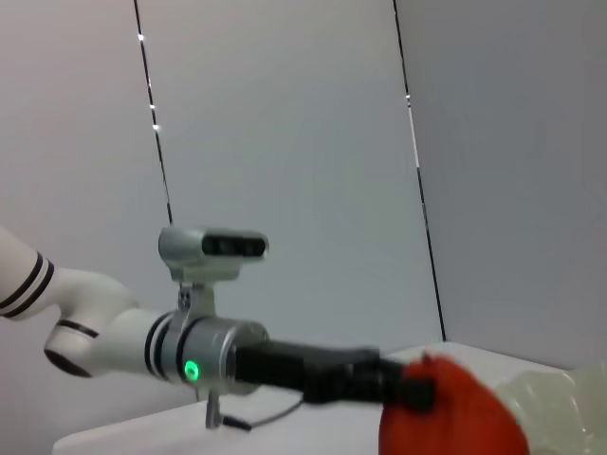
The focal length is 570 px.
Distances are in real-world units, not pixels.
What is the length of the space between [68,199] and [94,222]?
45 mm

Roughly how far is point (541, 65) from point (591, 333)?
1.040 feet

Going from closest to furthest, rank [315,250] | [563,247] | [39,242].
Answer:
[563,247]
[39,242]
[315,250]

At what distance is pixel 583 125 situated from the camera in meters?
0.636

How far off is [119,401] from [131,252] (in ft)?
0.679

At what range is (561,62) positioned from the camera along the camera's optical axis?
65.2cm

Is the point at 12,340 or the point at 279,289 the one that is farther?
the point at 279,289

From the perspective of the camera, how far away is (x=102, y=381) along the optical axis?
802 mm

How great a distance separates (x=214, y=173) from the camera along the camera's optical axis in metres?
0.859

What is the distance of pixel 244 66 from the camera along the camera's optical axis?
0.874m

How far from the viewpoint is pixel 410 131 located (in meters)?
0.952

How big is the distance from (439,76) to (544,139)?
22.8 cm

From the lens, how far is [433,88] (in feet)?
2.898

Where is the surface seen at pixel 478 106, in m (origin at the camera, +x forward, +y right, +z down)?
(0.792, 0.231, -0.168)

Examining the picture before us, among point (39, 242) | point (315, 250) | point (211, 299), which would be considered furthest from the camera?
point (315, 250)

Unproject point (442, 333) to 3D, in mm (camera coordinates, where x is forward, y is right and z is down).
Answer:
(957, 220, 174)

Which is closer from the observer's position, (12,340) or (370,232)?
(12,340)

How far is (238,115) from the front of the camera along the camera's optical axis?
2.855 ft

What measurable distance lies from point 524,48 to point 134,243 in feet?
1.890

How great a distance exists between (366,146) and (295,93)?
142 millimetres

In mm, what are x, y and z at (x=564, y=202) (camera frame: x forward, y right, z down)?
(677, 298, -31)

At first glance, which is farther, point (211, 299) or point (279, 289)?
point (279, 289)

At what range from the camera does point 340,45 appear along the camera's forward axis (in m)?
0.921
